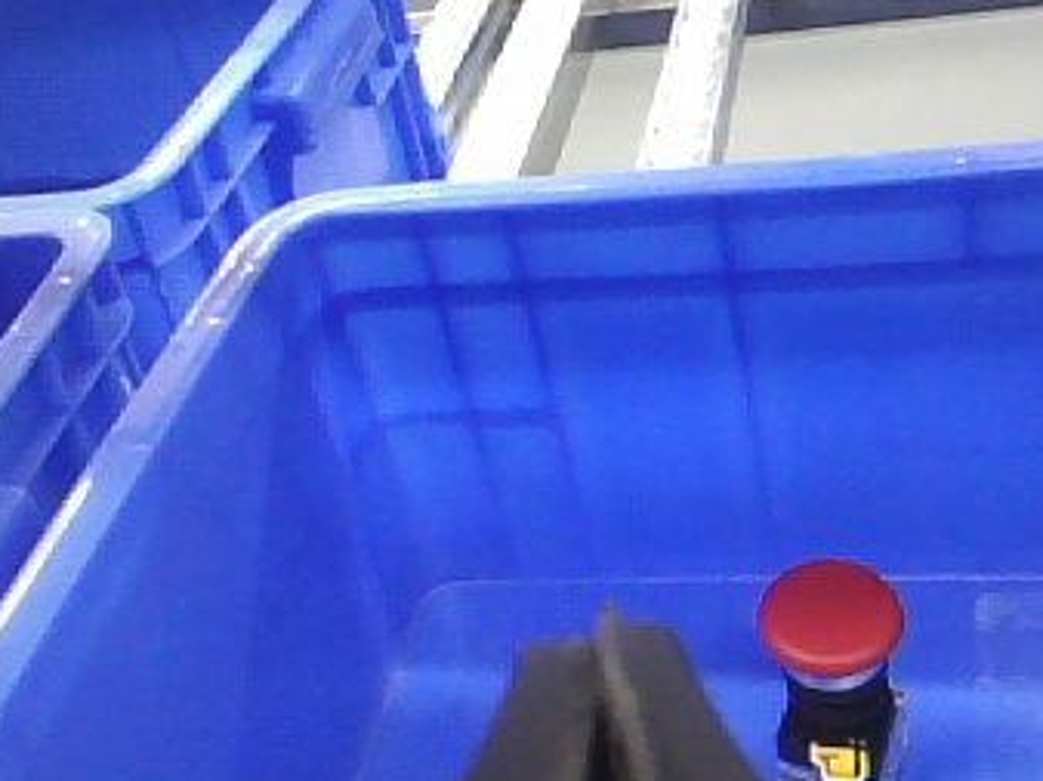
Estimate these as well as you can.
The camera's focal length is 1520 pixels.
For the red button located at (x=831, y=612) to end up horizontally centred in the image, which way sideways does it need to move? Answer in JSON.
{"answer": "left"}

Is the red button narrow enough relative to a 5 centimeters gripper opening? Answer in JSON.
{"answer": true}

